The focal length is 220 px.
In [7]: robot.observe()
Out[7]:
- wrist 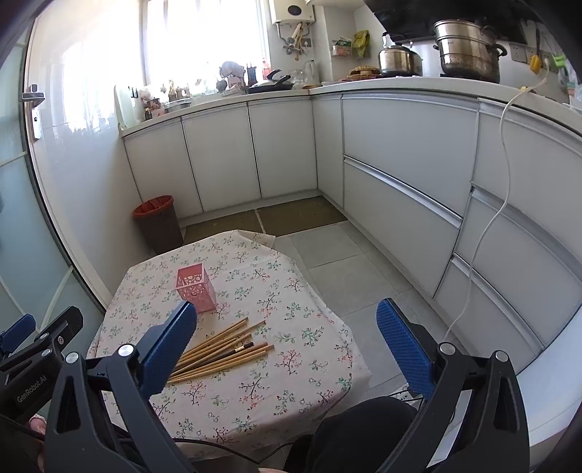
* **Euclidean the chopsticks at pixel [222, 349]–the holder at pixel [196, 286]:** 15 cm.
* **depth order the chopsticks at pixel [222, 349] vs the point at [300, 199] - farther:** The point at [300, 199].
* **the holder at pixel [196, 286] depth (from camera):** 47 cm.
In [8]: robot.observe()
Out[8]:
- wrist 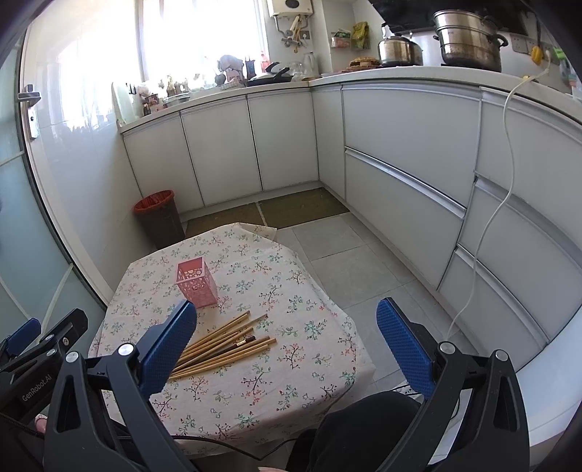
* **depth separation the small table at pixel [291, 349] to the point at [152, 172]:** 78 cm.
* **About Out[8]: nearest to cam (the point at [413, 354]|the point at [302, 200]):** The point at [413, 354].
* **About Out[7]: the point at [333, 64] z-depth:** 128 cm.
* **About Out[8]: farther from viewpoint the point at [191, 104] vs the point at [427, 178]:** The point at [191, 104].
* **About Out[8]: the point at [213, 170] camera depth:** 131 cm.
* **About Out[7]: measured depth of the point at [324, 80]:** 145 cm.
